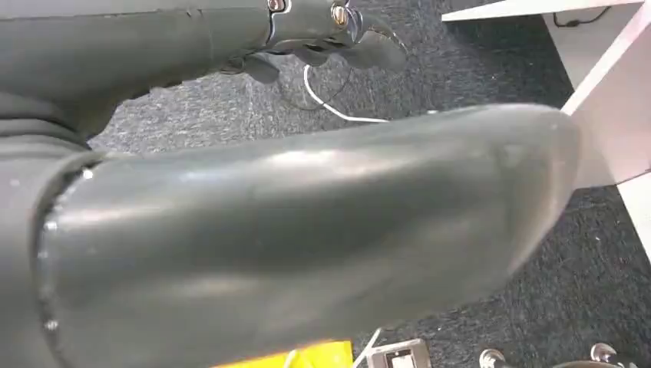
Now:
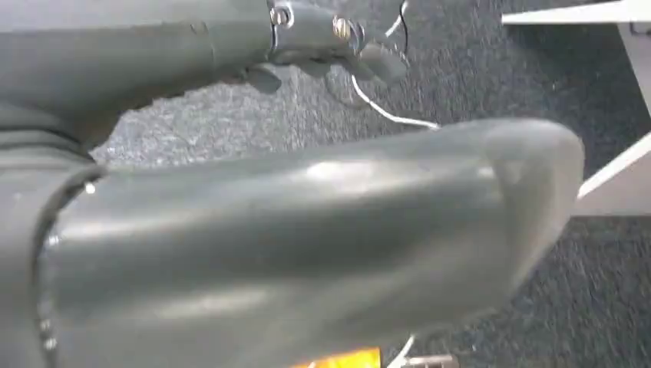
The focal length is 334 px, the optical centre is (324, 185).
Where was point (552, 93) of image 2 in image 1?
[492, 84]
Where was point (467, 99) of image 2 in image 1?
[415, 95]
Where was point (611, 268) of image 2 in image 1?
[556, 240]
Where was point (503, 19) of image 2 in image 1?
[444, 17]
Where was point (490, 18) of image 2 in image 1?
[431, 17]
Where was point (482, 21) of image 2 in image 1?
[424, 20]
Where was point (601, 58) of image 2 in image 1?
[533, 49]
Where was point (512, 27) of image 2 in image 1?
[452, 24]
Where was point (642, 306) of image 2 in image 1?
[584, 271]
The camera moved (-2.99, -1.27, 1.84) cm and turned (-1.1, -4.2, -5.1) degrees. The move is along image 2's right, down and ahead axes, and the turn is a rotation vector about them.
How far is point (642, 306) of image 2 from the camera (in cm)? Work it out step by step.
Same point in image 1: (584, 271)
Lens distortion: small
With the camera's turn undone = (584, 271) rotated by (1.1, 4.2, 5.1) degrees = (615, 294)
Disparity in x = 615 - 642 = -27 px
Pixels from centre = 615 - 324 = 291 px
Depth = (focal length × move right - pixels from centre × move ahead) / disparity = (334 × (-2.99) - 291 × 1.84) / (-27) = (-998.66 - 535.44) / (-27) = -1534.1 / (-27) = 56.8 cm
